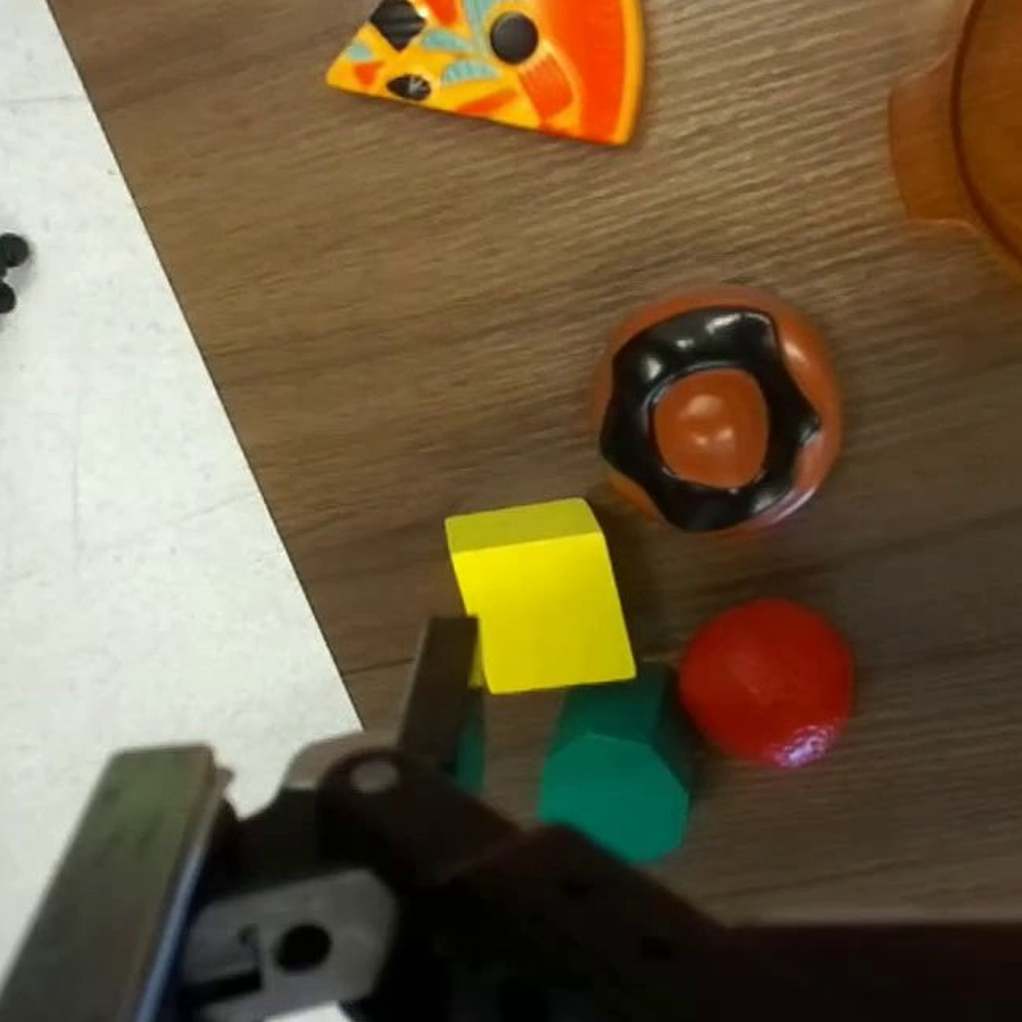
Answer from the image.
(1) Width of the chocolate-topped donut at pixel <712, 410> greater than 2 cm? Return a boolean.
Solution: true
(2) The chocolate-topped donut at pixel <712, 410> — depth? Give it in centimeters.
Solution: 26.1 cm
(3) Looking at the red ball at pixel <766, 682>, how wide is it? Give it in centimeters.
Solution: 4.3 cm
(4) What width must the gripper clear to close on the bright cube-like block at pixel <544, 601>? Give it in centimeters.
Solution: 3.8 cm
